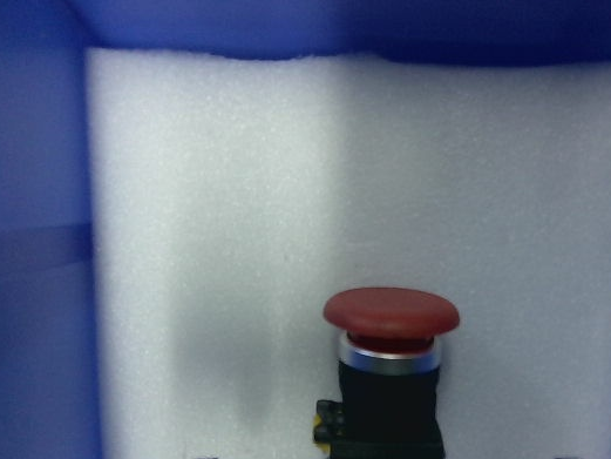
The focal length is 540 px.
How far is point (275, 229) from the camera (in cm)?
17.3
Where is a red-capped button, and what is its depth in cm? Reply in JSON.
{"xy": [388, 319], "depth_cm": 14.3}
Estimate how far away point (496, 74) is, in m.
0.167
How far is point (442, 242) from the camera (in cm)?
17.3
